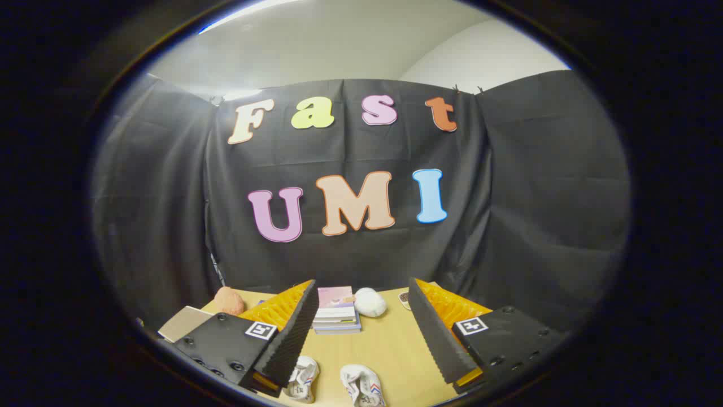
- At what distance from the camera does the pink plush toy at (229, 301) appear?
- around 21.0 in
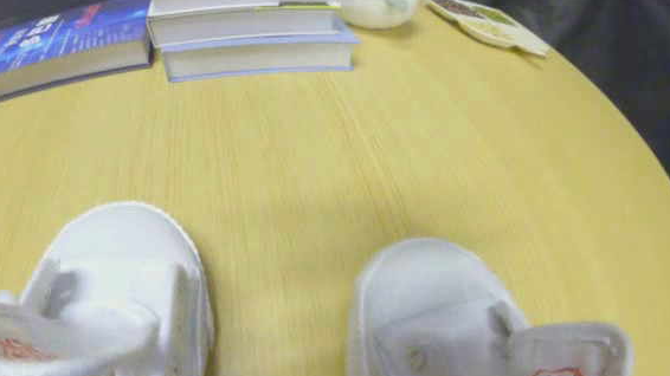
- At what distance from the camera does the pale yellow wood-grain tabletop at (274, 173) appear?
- around 9.5 in
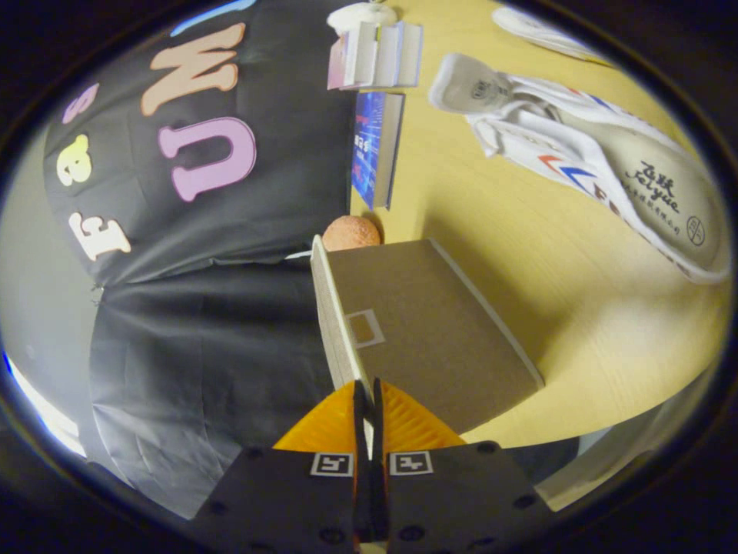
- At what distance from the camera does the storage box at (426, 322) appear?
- around 8.5 in
